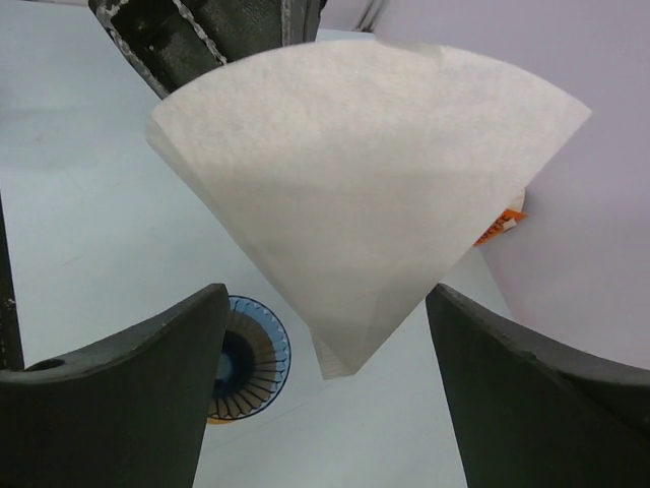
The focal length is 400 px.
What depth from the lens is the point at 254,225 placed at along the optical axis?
12.7 centimetres

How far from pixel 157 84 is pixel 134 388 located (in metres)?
0.098

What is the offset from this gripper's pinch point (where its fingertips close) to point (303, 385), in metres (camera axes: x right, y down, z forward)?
(-0.033, 0.166, 0.370)

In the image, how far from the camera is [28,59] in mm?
548

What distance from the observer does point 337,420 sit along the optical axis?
0.519 metres

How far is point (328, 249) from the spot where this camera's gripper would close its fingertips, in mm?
27

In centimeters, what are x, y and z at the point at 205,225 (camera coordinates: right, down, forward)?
(-17.3, -2.9, 55.4)

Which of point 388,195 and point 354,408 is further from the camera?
point 354,408

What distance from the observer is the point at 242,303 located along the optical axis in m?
0.335

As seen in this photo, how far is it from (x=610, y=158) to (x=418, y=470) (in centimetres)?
50.5

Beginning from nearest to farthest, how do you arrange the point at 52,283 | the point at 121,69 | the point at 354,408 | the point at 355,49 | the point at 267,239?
the point at 355,49
the point at 267,239
the point at 52,283
the point at 354,408
the point at 121,69

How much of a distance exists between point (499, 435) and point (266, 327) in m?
0.274

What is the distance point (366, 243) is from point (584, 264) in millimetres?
609

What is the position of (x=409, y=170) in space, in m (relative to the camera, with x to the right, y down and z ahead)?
(0.023, -0.022, 0.115)

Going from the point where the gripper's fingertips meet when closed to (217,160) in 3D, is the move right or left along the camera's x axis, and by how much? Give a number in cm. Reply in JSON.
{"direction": "left", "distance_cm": 3.3}

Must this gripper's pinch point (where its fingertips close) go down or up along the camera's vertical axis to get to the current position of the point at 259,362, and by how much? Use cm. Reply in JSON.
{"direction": "down", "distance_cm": 8.7}

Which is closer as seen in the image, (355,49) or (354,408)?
(355,49)

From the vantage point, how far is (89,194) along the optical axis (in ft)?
1.666

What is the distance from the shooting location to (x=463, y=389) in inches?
4.33

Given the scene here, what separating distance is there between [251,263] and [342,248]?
17.58 inches

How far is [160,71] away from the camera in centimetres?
13.5

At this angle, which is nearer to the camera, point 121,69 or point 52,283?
point 52,283

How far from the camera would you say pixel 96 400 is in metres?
0.067

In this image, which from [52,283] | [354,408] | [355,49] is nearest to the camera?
[355,49]

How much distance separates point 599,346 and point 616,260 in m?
0.138

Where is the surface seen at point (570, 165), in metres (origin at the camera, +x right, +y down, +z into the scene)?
(0.364, -0.122, 0.595)

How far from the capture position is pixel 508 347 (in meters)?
0.085
